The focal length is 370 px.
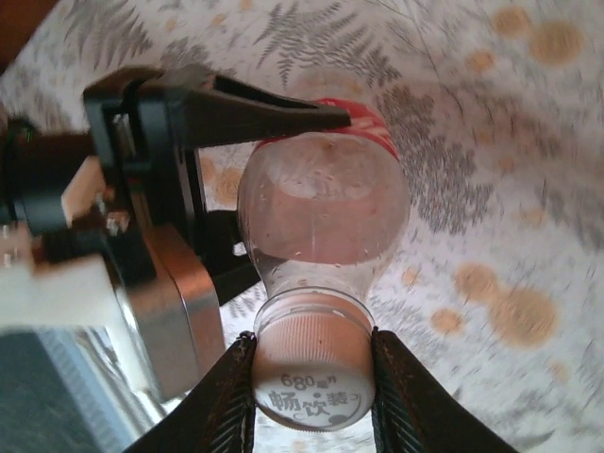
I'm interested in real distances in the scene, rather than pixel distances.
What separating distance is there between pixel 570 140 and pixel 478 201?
82 mm

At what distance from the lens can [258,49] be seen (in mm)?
378

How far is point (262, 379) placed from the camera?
0.085 meters

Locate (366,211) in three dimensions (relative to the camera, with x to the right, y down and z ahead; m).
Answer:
(0.022, -0.006, 0.129)

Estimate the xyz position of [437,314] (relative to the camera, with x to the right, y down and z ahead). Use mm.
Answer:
(109, 69, 298)

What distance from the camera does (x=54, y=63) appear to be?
471mm

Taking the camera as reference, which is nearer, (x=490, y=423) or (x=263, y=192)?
(x=263, y=192)

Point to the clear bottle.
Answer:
(321,203)

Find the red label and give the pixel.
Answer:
(373, 127)

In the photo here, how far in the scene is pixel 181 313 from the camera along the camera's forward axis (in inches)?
3.72

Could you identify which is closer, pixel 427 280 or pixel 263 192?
pixel 263 192

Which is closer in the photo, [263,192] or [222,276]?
[263,192]

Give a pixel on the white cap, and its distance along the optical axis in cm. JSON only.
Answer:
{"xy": [310, 359], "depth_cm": 8.3}

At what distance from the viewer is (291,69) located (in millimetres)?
363

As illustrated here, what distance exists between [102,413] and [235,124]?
15.24 inches

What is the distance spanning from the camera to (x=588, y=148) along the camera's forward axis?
27.7 cm

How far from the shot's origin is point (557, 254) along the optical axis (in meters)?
0.276

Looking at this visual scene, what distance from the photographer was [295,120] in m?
0.147

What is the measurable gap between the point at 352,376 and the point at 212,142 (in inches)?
3.69

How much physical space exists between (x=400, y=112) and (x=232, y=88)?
21.1 centimetres
